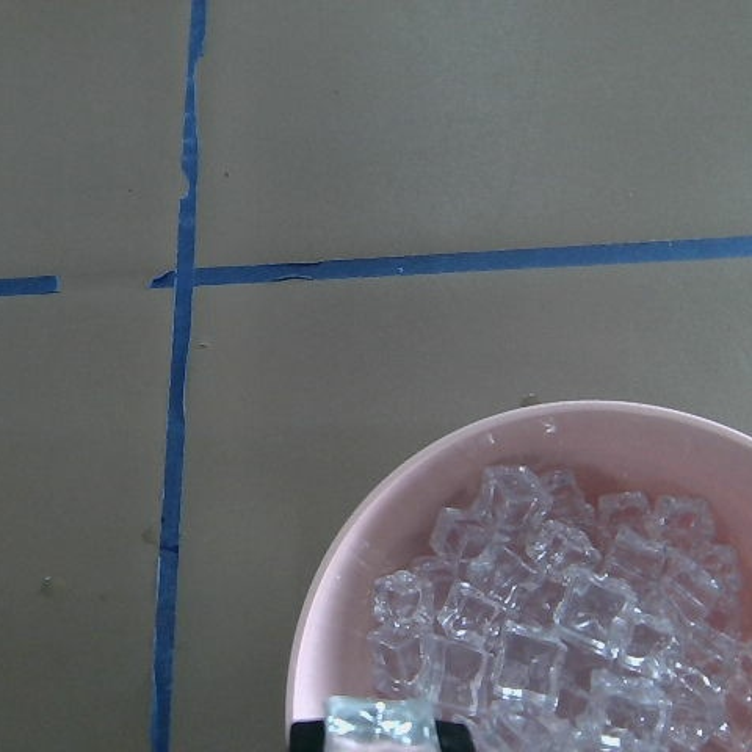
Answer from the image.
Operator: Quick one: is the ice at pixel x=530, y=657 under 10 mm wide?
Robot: no
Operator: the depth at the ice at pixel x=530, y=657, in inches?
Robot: 10.9 in
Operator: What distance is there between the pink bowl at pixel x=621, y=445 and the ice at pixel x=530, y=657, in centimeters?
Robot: 8.8 cm
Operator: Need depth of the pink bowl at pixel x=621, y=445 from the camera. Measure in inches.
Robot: 10.5 in
